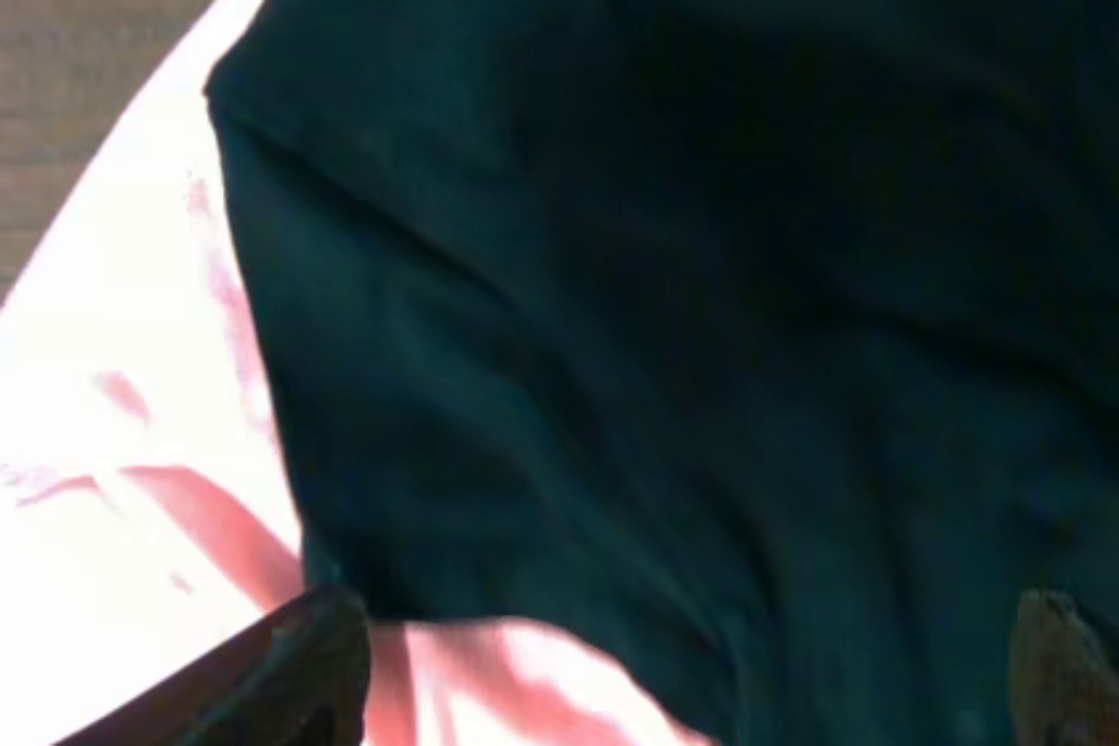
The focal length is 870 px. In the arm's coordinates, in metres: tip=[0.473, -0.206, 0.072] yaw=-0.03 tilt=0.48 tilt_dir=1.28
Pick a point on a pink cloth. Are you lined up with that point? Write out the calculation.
Pink cloth: at (91, 523)
Where the gripper would land: (644, 536)
Offset right in the picture ≈ -0.102 m
Offset up in the picture ≈ 0.002 m
Picture right, in the arm's axes = (cos(yaw), sin(yaw)) = (cos(-0.03), sin(-0.03)) = (1.000, -0.030)
Picture up, in the arm's axes = (-sin(yaw), cos(yaw)) = (0.030, 1.000)
Move = offset right · picture right + offset up · picture up = -0.102 · (1.000, -0.030) + 0.002 · (0.030, 1.000) = (-0.102, 0.005) m
New position = tip + move = (0.473, -0.206) + (-0.102, 0.005) = (0.371, -0.201) m
Distance to move = √((-0.102)² + 0.005²) = 0.102 m
Lined up (within 0.02 m)? 0.102 ≥ 0.02, so no
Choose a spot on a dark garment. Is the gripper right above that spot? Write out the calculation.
Dark garment: at (891, 227)
Where the gripper would land: (644, 536)
Offset right in the picture ≈ 0.047 m
Offset up in the picture ≈ 0.058 m
Picture right, in the arm's axes = (cos(yaw), sin(yaw)) = (cos(-0.03), sin(-0.03)) = (1.000, -0.030)
Picture up, in the arm's axes = (-sin(yaw), cos(yaw)) = (0.030, 1.000)
Move = offset right · picture right + offset up · picture up = 0.047 · (1.000, -0.030) + 0.058 · (0.030, 1.000) = (0.049, 0.057) m
New position = tip + move = (0.473, -0.206) + (0.049, 0.057) = (0.522, -0.149) m
Distance to move = √(0.049² + 0.057²) = 0.075 m
Lined up (within 0.02 m)? 0.075 ≥ 0.02, so no
